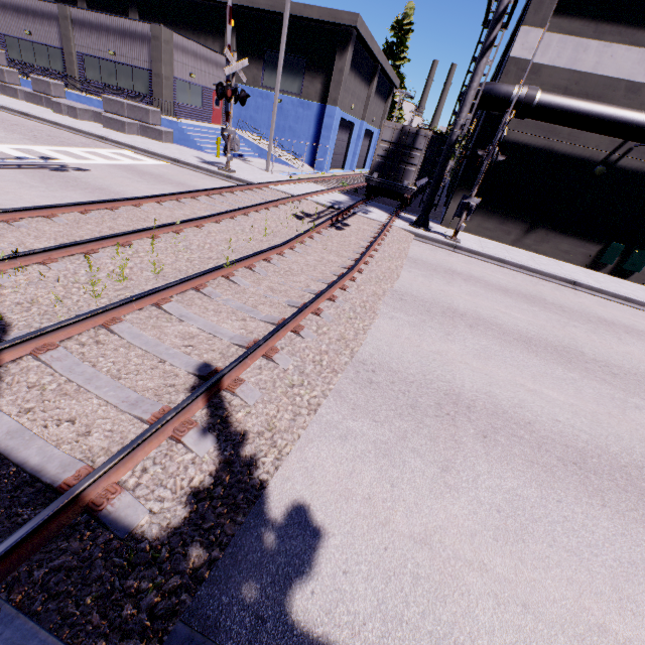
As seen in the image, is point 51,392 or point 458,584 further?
point 51,392

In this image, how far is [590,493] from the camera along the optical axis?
4.16m

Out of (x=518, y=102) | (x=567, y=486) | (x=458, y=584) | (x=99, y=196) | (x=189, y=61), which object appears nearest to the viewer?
(x=458, y=584)

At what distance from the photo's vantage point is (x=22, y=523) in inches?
94.7

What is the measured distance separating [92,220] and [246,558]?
27.3 ft

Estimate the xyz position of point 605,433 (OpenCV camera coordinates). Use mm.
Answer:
(4664, 1837, 5320)

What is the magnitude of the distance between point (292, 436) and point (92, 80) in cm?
3306

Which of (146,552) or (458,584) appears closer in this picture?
(146,552)

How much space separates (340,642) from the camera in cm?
240

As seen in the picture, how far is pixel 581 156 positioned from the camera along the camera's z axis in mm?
14766

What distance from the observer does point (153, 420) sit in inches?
131

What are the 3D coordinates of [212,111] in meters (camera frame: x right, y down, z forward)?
(-9.47, -18.12, 27.67)

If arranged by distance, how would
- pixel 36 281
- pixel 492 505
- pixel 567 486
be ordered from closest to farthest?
pixel 492 505 → pixel 567 486 → pixel 36 281

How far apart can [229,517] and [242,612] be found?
2.20 feet

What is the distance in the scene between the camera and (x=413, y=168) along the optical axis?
16953mm

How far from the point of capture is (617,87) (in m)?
13.5

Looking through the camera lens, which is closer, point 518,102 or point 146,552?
point 146,552

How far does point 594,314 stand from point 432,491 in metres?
10.9

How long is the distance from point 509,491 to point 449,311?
16.6 feet

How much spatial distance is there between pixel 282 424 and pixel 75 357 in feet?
8.64

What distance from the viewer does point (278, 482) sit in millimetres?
3357

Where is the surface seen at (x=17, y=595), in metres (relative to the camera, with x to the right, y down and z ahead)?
(-1.96, 1.75, 2.07)

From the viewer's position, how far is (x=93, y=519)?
2.52m
